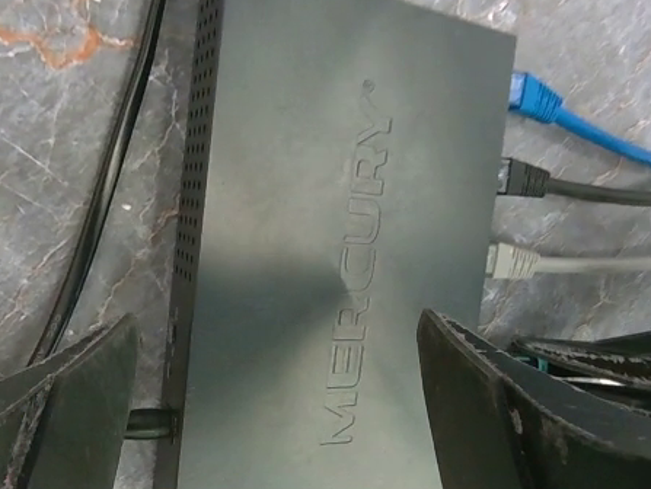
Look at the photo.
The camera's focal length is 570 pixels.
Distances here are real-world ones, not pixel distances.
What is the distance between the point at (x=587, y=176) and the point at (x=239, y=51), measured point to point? ~16.8 centimetres
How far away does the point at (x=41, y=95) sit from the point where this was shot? ~14.7 centimetres
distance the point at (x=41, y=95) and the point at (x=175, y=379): ~8.6 centimetres
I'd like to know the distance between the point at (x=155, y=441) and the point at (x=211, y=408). ~3.2 centimetres
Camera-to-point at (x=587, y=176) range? ~24.8 centimetres
